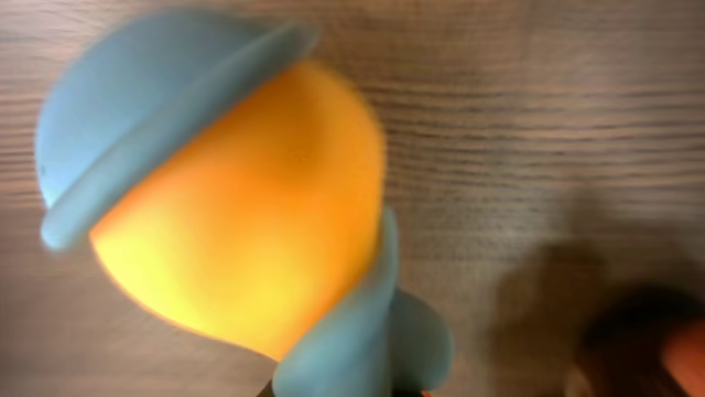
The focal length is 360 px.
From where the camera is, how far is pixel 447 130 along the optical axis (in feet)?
0.322

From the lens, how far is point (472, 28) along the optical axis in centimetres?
8.8

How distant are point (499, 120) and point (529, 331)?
77 mm

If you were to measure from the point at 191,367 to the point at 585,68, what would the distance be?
0.166 m

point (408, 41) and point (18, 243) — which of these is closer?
point (408, 41)

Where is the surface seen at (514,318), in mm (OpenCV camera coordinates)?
(58, 42, 123)

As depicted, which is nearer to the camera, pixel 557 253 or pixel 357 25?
pixel 357 25

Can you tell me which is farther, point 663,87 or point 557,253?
point 557,253

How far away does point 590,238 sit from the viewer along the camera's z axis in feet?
0.359

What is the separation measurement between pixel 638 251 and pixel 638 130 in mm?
40

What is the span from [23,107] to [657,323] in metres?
0.201

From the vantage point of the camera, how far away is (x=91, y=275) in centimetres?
12.4

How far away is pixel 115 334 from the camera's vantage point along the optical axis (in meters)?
0.135

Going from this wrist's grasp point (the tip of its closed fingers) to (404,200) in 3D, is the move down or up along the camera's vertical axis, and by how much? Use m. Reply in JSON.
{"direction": "up", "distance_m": 0.034}

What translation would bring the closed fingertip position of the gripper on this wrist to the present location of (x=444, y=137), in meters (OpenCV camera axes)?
(0.027, -0.051, 0.005)

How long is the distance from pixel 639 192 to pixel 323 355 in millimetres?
101

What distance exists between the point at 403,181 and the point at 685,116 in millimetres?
76

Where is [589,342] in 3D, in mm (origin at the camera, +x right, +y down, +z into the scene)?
(85, 52, 126)

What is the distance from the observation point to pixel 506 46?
0.293ft

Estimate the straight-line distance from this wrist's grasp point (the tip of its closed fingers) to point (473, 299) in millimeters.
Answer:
50

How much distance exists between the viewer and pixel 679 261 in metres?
0.111

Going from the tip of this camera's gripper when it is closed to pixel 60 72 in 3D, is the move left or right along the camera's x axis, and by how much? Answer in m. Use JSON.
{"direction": "left", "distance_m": 0.079}

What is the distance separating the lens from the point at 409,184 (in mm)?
105

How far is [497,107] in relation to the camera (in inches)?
3.75

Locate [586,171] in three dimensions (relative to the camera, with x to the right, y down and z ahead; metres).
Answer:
(0.068, -0.007, 0.101)
